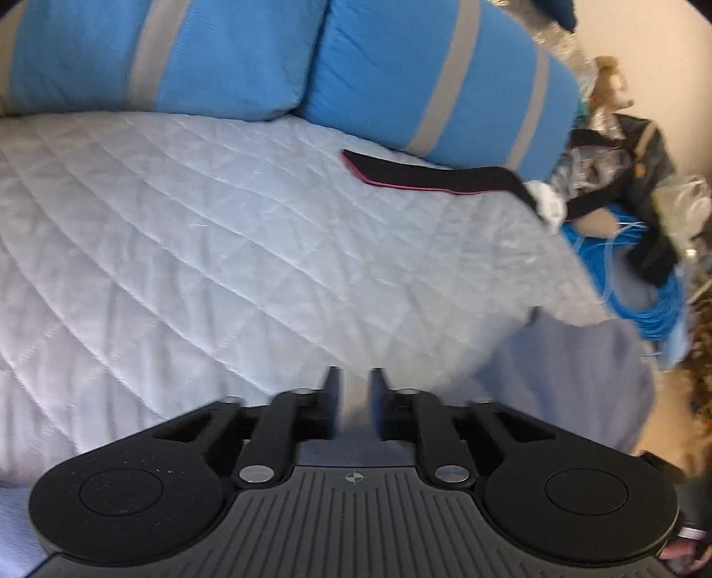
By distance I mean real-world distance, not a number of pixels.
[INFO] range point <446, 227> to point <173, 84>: 373 millimeters
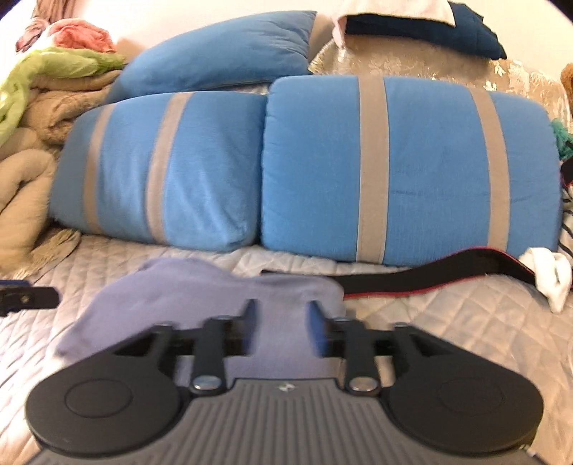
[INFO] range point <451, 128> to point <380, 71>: 217 millimeters
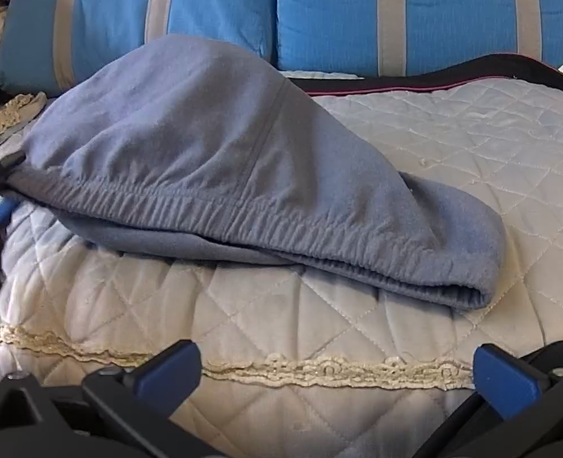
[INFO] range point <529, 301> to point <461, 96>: 387 millimeters
